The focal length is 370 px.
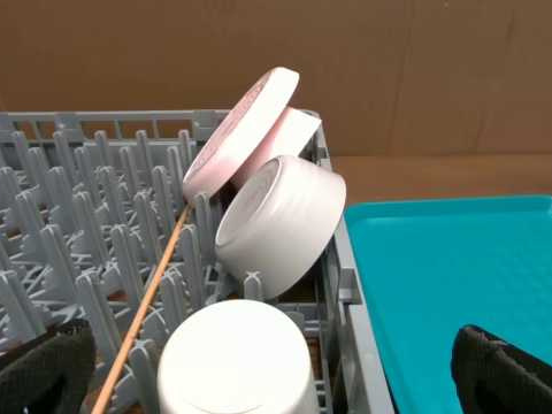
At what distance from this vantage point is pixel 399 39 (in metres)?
0.524

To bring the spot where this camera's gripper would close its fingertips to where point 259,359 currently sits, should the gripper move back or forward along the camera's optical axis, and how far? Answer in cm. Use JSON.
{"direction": "forward", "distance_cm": 4.3}

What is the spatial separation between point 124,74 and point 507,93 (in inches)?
23.00

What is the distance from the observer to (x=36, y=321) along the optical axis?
0.283 meters

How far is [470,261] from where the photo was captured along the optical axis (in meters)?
0.367

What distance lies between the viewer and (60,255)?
31.3 cm

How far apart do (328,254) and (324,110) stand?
379 mm

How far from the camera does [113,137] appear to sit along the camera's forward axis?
20.43 inches

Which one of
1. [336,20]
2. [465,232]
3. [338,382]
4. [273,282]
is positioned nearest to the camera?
[338,382]

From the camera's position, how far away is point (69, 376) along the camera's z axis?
3.31 inches

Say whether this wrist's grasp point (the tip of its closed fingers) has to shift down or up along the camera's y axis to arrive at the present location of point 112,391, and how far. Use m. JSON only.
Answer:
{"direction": "down", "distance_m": 0.080}

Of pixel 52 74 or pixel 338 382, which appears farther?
pixel 52 74

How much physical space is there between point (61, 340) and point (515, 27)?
637 millimetres

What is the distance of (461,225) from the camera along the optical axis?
16.53 inches

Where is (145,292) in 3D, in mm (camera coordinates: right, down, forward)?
(-111, 73, 318)

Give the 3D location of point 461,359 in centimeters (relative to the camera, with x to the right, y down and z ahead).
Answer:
(4.6, 3.8, 9.1)

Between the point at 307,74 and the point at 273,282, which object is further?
the point at 307,74

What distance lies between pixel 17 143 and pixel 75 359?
1.737 feet

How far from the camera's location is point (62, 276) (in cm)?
31.8

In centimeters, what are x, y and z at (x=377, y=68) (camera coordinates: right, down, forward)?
(14.9, -20.3, 54.6)

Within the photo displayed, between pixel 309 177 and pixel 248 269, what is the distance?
76mm

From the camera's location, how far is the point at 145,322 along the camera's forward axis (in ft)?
0.908

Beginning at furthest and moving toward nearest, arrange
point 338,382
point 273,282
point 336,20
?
point 336,20 → point 273,282 → point 338,382

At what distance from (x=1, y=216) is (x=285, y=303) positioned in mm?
357

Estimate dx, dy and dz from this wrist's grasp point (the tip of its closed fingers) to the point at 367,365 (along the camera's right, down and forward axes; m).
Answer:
(0.041, 0.035, 0.067)

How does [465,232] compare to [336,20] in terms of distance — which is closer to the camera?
[465,232]

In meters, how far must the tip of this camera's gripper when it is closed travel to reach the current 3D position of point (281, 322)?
0.057
